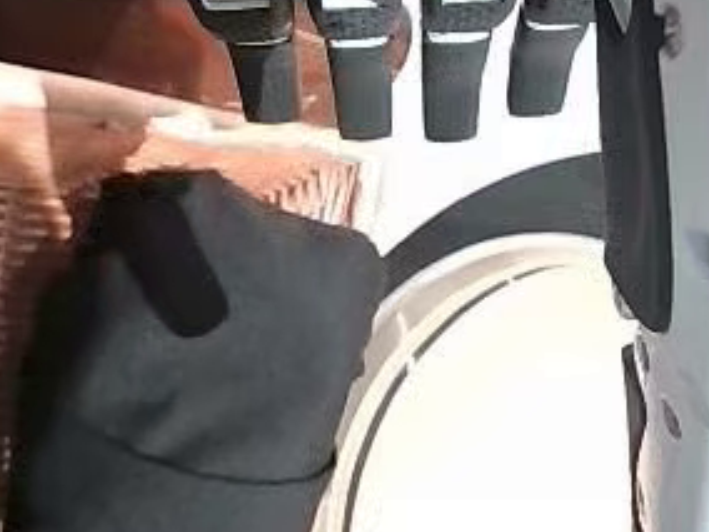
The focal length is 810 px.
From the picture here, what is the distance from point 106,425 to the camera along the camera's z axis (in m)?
0.26

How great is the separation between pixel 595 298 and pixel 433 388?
0.318 ft

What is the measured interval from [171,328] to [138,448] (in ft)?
0.12

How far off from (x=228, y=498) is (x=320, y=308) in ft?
0.21

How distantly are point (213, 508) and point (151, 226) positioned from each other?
8.9 cm

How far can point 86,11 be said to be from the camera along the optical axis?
0.28m

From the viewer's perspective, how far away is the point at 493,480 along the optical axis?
1.365 feet

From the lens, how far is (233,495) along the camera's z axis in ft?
0.85

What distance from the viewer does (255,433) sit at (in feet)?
0.85

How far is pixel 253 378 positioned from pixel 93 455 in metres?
0.05

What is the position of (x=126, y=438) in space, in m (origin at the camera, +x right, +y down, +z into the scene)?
(-0.069, 0.052, 0.258)

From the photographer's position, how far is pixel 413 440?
418 millimetres

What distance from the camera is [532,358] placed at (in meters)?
0.42

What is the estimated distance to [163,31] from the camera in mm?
299

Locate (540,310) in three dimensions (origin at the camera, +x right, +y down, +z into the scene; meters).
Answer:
(0.097, 0.023, 0.420)

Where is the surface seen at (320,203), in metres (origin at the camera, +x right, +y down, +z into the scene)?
(-0.013, -0.024, 0.311)

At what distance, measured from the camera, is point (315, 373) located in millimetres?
261

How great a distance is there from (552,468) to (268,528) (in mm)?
201
